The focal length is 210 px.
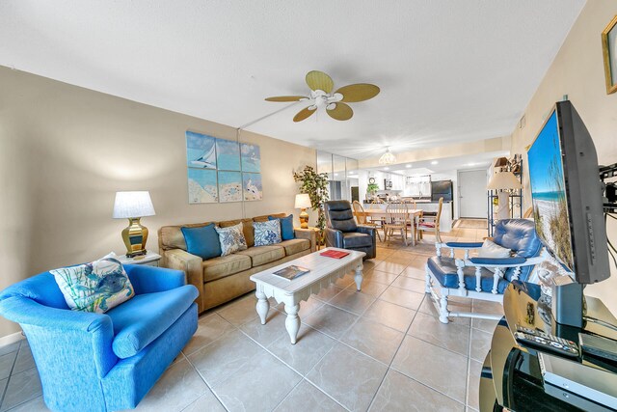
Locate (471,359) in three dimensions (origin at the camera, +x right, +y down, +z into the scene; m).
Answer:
(1.12, 1.05, 1.47)

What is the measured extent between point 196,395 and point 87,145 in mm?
2535

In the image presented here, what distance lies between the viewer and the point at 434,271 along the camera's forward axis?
2.08 meters

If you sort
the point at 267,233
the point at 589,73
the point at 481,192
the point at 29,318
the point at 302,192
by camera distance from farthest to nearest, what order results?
the point at 481,192, the point at 302,192, the point at 267,233, the point at 589,73, the point at 29,318

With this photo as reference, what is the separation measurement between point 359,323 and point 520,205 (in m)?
3.36

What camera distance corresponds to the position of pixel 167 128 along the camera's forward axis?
2771mm

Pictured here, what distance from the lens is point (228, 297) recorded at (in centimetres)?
238

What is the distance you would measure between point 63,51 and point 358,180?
267 inches

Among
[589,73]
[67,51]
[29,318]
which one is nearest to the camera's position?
[29,318]

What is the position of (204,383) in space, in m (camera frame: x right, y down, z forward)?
(-0.66, 1.14, 1.38)

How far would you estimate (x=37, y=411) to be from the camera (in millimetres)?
1228

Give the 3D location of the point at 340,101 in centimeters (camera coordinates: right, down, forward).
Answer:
(31, -100, 205)

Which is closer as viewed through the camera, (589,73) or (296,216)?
(589,73)

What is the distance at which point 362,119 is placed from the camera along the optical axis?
3.29m

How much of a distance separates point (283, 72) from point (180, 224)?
2.27 m

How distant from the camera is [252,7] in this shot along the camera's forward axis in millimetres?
1338

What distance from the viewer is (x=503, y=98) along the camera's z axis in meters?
2.71

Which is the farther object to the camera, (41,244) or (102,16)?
(41,244)

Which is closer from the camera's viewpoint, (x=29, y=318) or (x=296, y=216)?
(x=29, y=318)

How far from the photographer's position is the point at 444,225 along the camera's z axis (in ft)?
18.4

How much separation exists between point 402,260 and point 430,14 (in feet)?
10.6

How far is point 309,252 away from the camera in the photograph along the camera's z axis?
11.6 feet

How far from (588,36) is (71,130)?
419 cm
